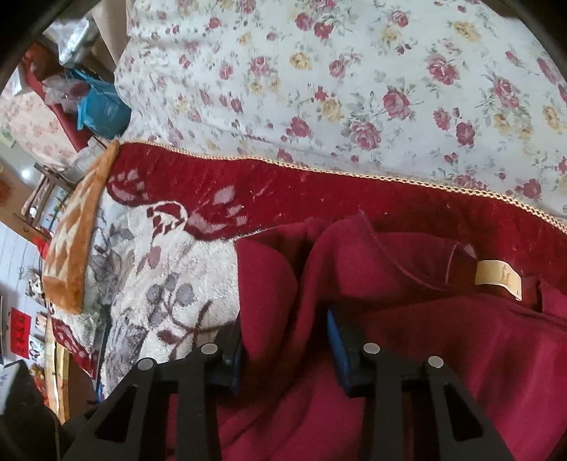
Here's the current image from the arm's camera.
Question: How far does the camera sit from the surface at (x=228, y=168)? Tell me briefly.
Answer: The camera is separated from the surface at (x=228, y=168) by 290 millimetres.

Question: i need the depth for the surface at (x=246, y=101)
Tell me briefly.
Answer: Along the camera's viewing axis, the surface at (x=246, y=101) is 222 millimetres out.

Question: Let me know the depth of the surface at (x=151, y=288). Tell me briefly.
Answer: Along the camera's viewing axis, the surface at (x=151, y=288) is 213 millimetres out.

Question: Compute the depth of the surface at (x=126, y=109) in camera coordinates. Tell me briefly.
Answer: The surface at (x=126, y=109) lies at roughly 533 millimetres from the camera.

